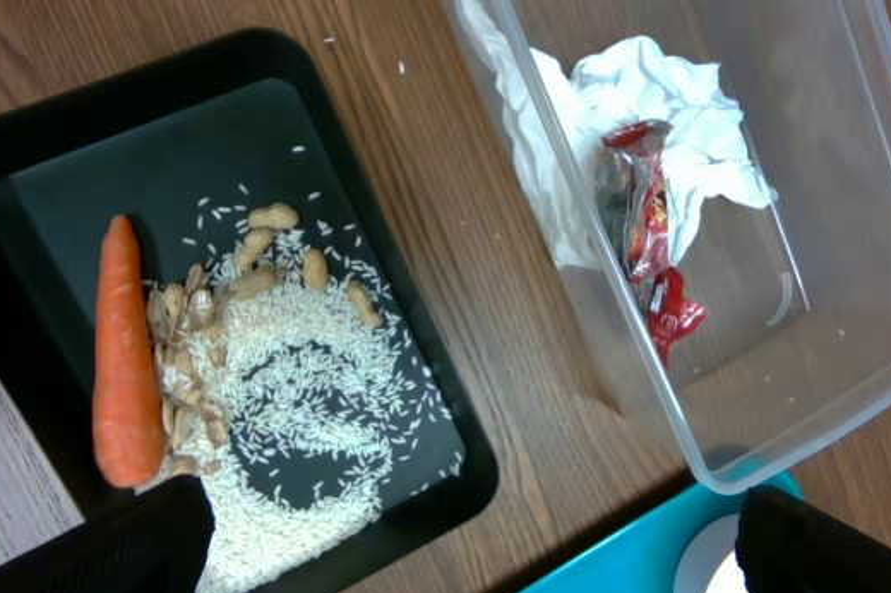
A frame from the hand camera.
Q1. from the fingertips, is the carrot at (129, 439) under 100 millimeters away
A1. no

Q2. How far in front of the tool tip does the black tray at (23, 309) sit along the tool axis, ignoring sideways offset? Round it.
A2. Estimated 18 centimeters.

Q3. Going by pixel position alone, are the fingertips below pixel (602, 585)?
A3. No.

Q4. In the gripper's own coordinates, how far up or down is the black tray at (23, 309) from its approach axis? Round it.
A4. Shift 5 centimeters down.

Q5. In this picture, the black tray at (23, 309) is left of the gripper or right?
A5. The answer is left.

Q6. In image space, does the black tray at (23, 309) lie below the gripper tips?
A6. No.

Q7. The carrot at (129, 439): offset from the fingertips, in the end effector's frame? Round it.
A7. Shift 17 centimeters left, 10 centimeters down and 14 centimeters forward.

